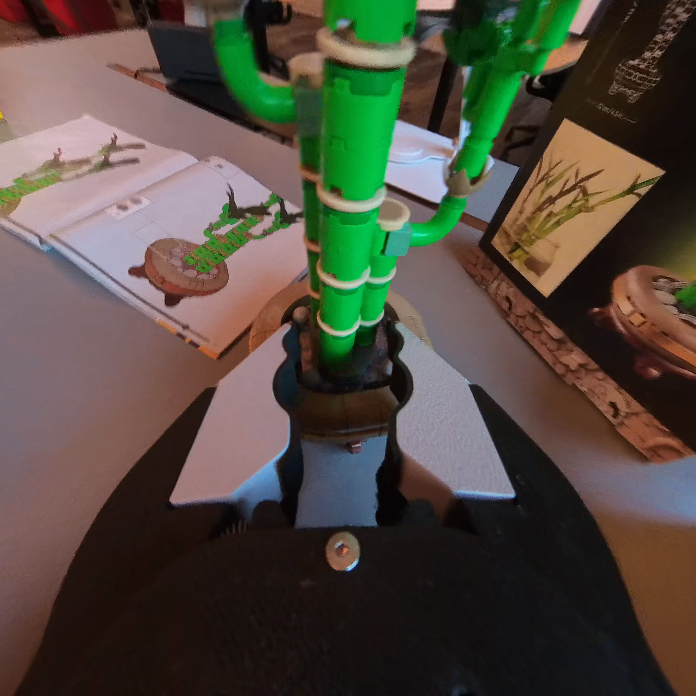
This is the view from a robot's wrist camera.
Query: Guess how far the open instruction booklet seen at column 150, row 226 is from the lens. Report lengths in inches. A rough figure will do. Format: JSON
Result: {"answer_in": 10}
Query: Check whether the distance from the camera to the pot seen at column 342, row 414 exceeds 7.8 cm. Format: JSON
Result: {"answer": true}
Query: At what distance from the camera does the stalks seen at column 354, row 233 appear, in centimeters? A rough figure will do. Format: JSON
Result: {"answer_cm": 8}
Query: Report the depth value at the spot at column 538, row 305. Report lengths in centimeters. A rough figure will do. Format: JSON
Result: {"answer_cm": 21}
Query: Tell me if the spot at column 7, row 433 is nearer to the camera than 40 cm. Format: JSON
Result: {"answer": true}
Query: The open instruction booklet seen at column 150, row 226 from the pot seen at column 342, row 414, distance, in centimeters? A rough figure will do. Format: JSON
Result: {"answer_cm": 24}
